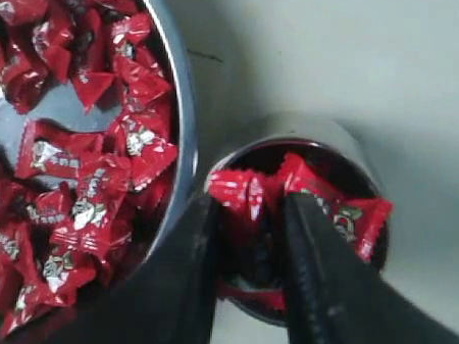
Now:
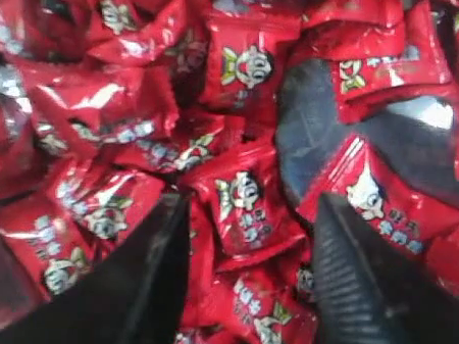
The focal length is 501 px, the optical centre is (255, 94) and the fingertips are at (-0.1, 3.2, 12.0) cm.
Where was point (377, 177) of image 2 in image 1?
[46, 136]
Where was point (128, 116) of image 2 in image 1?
out of view
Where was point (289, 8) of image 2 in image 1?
out of view
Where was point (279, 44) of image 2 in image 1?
out of view
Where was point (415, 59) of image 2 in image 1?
[18, 62]
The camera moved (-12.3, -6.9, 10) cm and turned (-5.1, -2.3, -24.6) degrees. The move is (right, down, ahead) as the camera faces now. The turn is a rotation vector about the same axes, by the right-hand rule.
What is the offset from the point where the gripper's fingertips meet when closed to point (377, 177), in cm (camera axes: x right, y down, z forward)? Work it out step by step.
Match in image 1: (46, 136)
Lens distortion: small
With the camera's turn undone = (46, 136) rotated by (5.1, 2.3, 24.6) degrees = (79, 7)
Shift in x = 79 - 377 = -298 px
Pixels from centre = 79 - 255 = -176 px
Depth = (focal length * move right - pixels from centre * move ahead) / shift = (501 * (-12.3) - (-176) * 10) / (-298) = (-6162.3 - (-1760)) / (-298) = -4402.3 / (-298) = 14.8 cm
Right of the camera = (x - centre x) * depth / focal length = (377 - 255) * 14.8 / 501 = 3.6 cm
Down from the camera = (y - centre y) * depth / focal length = (177 - 94) * 14.8 / 501 = 2.5 cm
Offset = (right, down, depth) - fingertips = (3.6, 2.5, 14.8) - (-0.1, 3.2, 12.0) = (3.7, -0.7, 2.8) cm
Is that point where the fingertips would close? no
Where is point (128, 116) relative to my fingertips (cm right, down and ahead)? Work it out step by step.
Match in image 1: out of view, so can't triangulate
Depth ~ 13.9 cm
Right of the camera = (x - centre x) * depth / focal length = (128 - 255) * 13.9 / 501 = -3.5 cm
Down from the camera = (y - centre y) * depth / focal length = (116 - 94) * 13.9 / 501 = 0.6 cm
Offset = (right, down, depth) - fingertips = (-3.5, 0.6, 13.9) - (-0.1, 3.2, 12.0) = (-3.4, -2.6, 1.9) cm
Is that point where the fingertips would close? no
